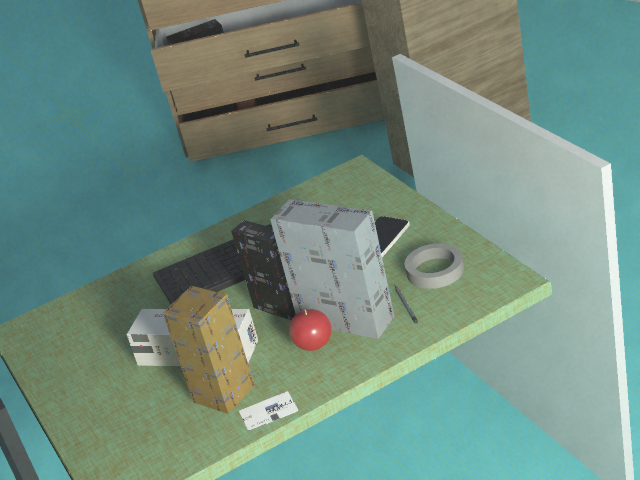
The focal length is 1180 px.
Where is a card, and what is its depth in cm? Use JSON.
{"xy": [268, 410], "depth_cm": 189.2}
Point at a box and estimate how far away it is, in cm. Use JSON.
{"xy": [334, 265], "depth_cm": 193.4}
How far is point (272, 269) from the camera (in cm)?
202.6
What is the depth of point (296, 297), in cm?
203.0
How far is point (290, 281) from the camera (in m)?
2.013
